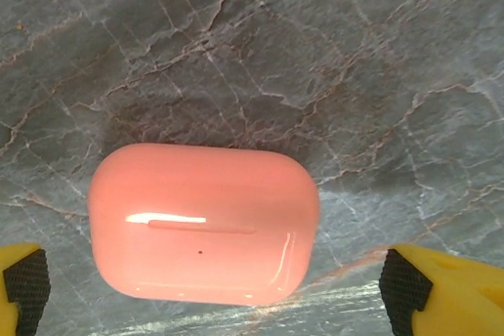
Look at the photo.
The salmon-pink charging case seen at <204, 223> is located 1 centimeter from the end effector's fingertips.
